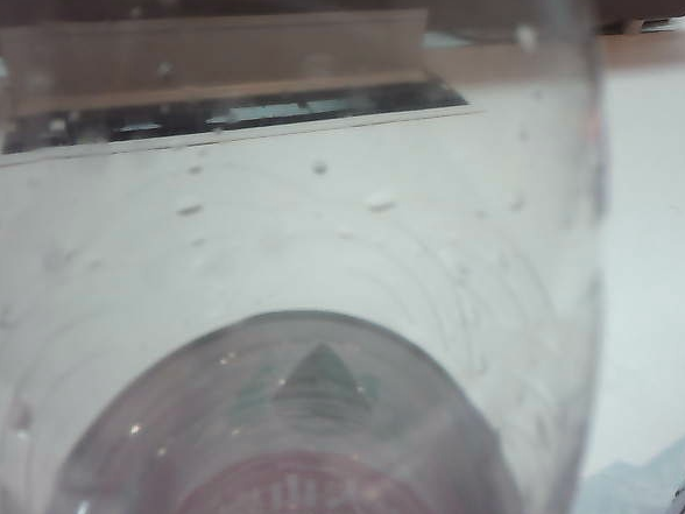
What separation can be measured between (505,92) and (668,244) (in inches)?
9.09

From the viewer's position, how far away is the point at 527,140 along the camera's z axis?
432 millimetres

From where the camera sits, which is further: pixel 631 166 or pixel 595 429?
pixel 631 166

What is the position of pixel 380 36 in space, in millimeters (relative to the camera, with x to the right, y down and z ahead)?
(36, -208, 496)

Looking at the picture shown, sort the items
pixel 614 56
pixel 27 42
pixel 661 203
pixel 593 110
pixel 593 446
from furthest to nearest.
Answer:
pixel 614 56
pixel 593 110
pixel 27 42
pixel 661 203
pixel 593 446

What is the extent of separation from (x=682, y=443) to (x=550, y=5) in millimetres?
500

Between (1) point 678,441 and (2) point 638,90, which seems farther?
(2) point 638,90

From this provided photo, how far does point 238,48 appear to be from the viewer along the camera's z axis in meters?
0.472

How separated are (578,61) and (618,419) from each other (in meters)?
0.466

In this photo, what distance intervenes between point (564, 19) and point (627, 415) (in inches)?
19.64

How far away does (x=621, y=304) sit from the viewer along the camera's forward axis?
0.284 metres

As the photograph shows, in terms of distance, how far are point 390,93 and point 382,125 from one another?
6.1 cm

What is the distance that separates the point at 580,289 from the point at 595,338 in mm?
38

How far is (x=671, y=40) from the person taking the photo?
654 mm

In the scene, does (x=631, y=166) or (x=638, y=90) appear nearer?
(x=631, y=166)

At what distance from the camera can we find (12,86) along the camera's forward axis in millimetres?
419

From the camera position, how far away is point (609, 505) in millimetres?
200

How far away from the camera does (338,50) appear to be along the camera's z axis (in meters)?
0.499

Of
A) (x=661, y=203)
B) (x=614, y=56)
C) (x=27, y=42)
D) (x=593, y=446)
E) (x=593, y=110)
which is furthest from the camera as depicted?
(x=614, y=56)

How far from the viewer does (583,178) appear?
38.3 centimetres

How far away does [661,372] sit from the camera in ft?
0.820

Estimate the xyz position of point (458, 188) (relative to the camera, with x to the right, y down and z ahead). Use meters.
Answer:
(0.084, -0.050, 0.378)

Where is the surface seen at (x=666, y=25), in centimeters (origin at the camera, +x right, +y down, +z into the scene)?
(44.3, -31.7, 70.4)
